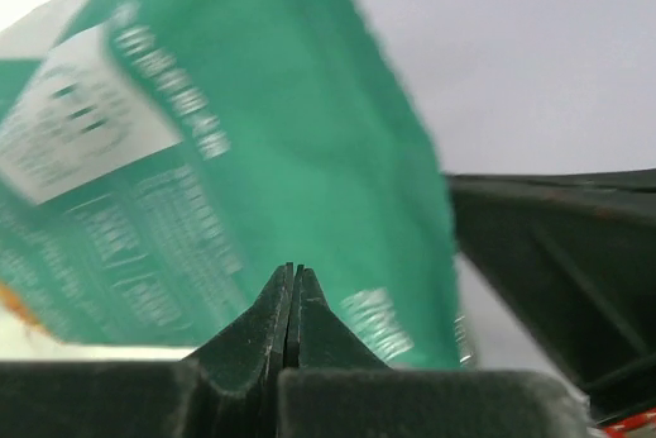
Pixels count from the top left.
the teal-green bag near 225,134 from gripper fingertips = 0.06 metres
